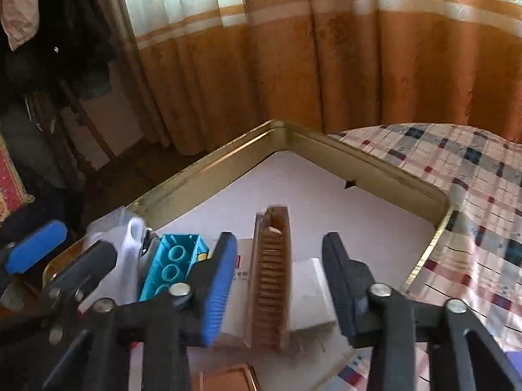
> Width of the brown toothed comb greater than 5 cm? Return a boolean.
False
